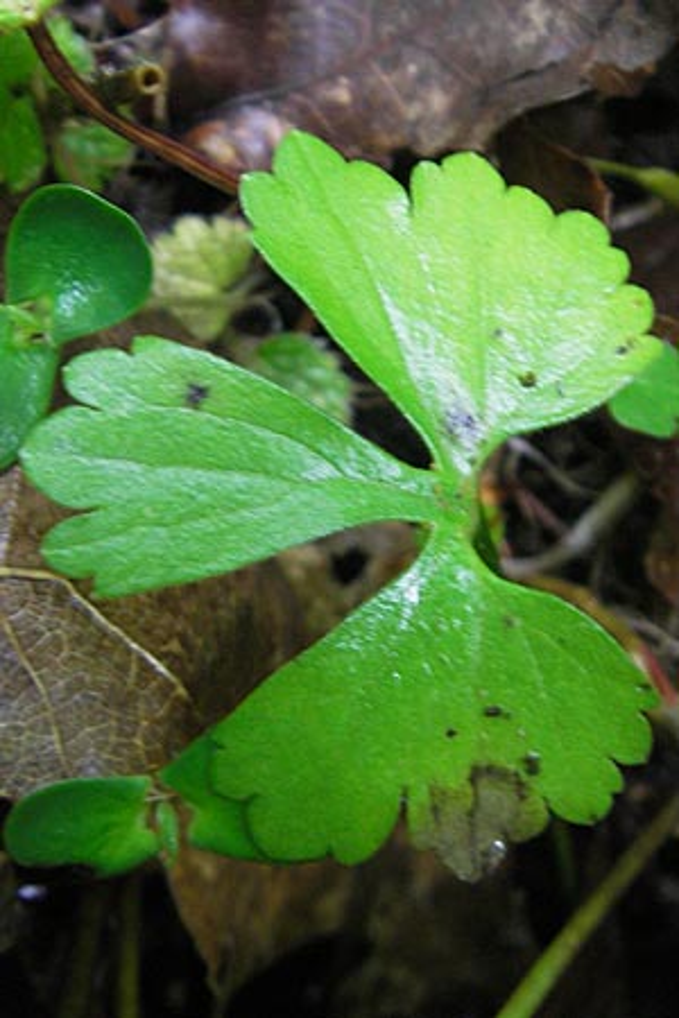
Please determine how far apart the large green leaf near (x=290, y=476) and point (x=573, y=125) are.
4.3 centimeters
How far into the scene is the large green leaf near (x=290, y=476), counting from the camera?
10.7 centimeters
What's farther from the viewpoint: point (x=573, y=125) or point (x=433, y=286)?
point (x=573, y=125)
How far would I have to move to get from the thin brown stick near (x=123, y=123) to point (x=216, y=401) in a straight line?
2.4 centimeters
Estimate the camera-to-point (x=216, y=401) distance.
10.8 centimeters
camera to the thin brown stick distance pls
12.2 centimeters
